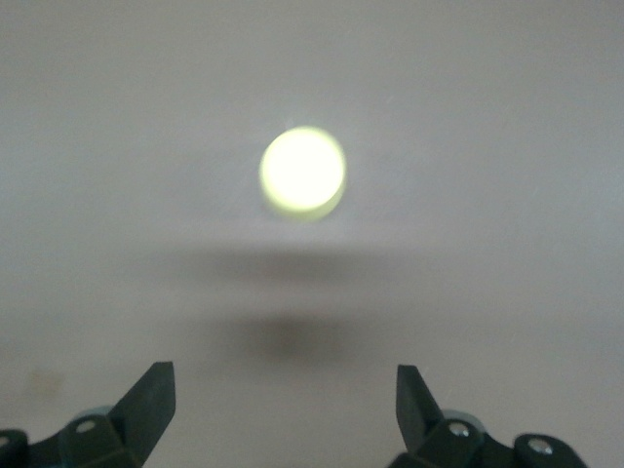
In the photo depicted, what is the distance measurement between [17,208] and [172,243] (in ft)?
0.47

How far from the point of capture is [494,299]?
354mm

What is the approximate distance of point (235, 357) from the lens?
351mm

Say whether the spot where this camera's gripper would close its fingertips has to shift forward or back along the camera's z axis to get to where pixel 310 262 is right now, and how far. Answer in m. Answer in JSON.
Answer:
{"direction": "forward", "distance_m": 0.184}

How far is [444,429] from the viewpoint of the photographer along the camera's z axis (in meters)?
0.10

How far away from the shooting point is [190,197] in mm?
342

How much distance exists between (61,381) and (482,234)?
0.41 m

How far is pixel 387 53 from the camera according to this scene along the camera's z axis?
33.9 centimetres

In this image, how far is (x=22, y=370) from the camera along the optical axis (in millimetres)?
347

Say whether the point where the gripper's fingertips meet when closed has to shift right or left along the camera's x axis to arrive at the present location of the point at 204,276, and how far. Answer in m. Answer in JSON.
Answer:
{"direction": "left", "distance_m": 0.090}

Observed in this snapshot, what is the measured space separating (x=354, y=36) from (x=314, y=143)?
0.14m

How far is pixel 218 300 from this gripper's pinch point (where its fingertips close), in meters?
0.20

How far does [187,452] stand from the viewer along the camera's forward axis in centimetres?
35.5

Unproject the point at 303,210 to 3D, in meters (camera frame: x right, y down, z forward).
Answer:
(-0.008, -0.019, 0.282)

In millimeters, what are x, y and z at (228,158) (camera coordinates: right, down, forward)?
(-78, -70, 341)

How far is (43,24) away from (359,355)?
1.348ft

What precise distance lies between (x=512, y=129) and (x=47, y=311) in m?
0.46

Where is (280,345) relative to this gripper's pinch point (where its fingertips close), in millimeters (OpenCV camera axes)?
(-21, 43, 188)

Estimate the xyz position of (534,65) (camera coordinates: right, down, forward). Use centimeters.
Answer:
(20.2, -15.6, 34.3)

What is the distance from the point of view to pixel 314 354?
0.35 meters

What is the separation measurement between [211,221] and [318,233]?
0.10 meters

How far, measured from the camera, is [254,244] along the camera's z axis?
34.6 centimetres
